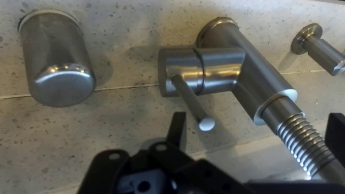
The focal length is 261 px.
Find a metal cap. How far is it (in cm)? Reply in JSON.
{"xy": [61, 62], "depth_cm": 17.1}
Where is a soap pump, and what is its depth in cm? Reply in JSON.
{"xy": [319, 49], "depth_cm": 36.2}
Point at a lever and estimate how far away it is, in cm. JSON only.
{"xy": [191, 103], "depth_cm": 17.4}
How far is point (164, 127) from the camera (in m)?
0.268
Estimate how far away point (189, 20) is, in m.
0.268
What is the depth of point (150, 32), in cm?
25.7
